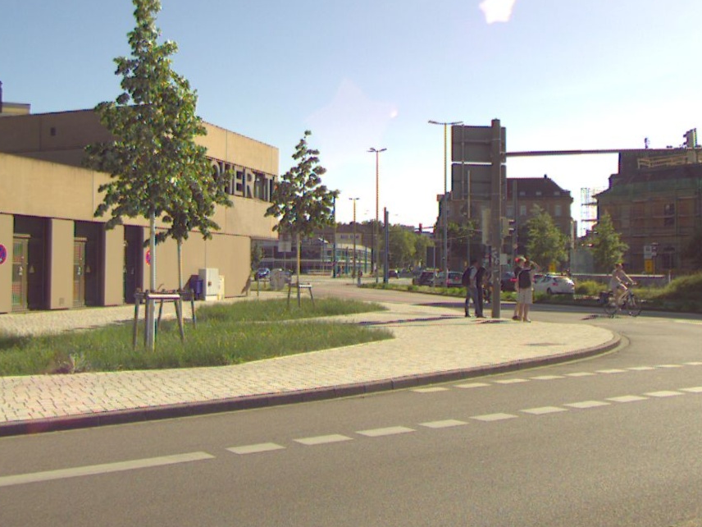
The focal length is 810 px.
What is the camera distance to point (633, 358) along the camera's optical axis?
13.4 metres

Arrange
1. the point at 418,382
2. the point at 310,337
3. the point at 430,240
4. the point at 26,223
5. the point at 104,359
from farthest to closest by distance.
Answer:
the point at 430,240 → the point at 26,223 → the point at 310,337 → the point at 104,359 → the point at 418,382

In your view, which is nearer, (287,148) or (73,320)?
(73,320)

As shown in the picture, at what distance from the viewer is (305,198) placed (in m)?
27.5

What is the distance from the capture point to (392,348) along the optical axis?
1375 cm

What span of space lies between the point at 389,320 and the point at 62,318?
871cm

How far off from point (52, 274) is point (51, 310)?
2910 mm

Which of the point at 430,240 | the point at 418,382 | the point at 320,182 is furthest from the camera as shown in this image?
the point at 430,240

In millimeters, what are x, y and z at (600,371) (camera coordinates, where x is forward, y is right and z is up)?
(11513, 3321, -1393)

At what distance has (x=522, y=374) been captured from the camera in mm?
11093

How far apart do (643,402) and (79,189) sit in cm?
2145

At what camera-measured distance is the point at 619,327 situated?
20.7m

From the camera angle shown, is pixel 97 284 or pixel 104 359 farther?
pixel 97 284

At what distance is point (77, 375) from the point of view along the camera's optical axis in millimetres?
9905

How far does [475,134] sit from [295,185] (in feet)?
20.0

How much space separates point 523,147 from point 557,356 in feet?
49.3

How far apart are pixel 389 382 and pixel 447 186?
17.6m

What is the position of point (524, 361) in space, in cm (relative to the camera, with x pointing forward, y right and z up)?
(1284, 259, -143)

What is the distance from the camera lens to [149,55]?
13456mm

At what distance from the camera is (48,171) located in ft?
81.1

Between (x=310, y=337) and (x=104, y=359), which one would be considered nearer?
(x=104, y=359)

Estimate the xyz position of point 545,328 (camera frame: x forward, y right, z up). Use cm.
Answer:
(1873, 425, -137)

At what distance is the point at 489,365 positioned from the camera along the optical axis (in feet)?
39.8
